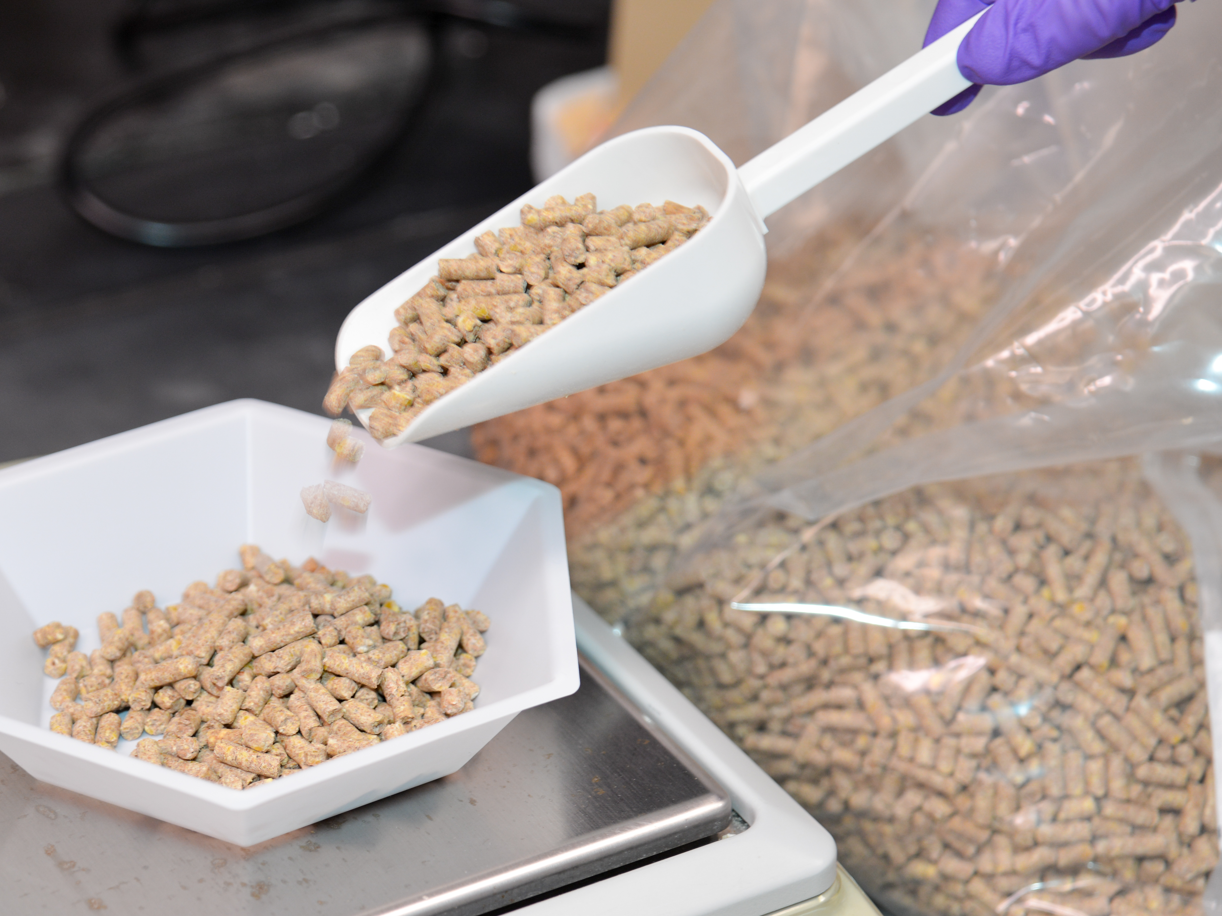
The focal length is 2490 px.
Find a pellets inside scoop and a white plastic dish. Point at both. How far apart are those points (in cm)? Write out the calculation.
Pellets inside scoop: at (504, 301), depth ≈ 54.3 cm
White plastic dish: at (190, 539), depth ≈ 58.5 cm
Offset in the image plane ≈ 8.9 cm
Depth offset = 58.5 − 54.3 = 4.2 cm
Total distance = √(offset in the image plane² + depth offset²) = √(8.9² + 4.2²) = 9.8 cm
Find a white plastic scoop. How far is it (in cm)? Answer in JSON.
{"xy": [686, 274], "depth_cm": 51.9}
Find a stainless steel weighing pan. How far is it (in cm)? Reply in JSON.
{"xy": [186, 896], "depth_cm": 50.4}
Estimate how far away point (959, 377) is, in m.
0.625
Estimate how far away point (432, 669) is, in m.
0.544
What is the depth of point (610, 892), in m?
0.509
